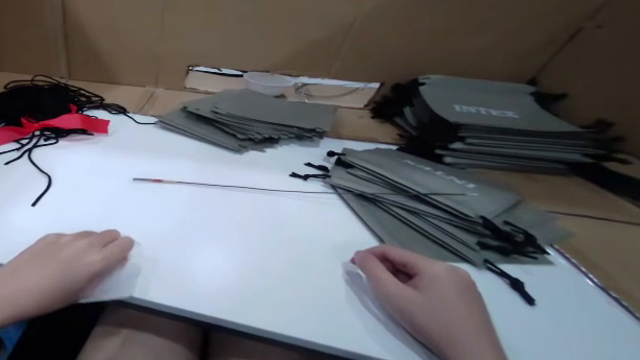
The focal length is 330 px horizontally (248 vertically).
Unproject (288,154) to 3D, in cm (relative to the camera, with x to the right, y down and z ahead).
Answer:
(-4.1, -5.2, 58.3)

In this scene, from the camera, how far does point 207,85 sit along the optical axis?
0.726 m

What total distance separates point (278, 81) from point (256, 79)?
0.163 feet

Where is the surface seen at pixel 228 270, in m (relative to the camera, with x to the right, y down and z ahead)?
(-0.083, 0.120, 0.349)

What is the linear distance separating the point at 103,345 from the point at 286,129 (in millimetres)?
474

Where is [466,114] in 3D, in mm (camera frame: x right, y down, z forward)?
(218, -150, 715)

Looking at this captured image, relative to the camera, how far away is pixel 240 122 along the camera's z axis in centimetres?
57.6

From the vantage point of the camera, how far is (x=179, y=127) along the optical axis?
53.9 centimetres

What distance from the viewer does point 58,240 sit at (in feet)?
0.763

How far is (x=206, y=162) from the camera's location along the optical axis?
1.596 feet

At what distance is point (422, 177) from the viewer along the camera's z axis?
573mm

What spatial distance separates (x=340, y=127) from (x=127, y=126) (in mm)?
412

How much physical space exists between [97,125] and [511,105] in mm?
715

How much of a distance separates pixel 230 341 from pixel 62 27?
793 millimetres

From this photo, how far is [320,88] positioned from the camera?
94.7 cm

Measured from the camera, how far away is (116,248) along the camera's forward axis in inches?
10.23

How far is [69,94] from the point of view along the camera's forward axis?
0.524m
